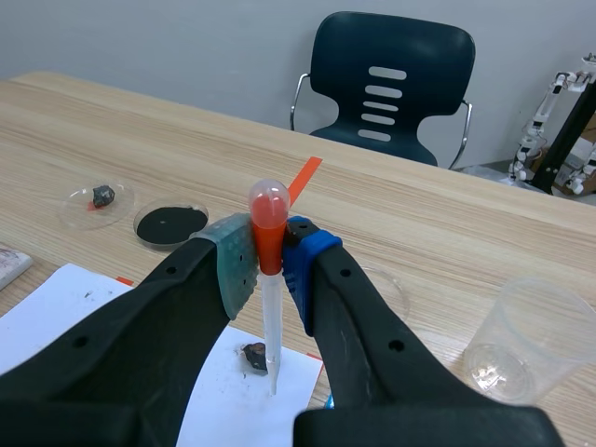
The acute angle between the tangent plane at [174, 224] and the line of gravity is 86 degrees.
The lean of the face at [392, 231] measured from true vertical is 90 degrees.
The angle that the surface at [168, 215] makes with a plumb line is 89 degrees.
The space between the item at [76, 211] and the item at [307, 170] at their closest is 21.0 centimetres.
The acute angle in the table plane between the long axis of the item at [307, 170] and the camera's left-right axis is 68 degrees.
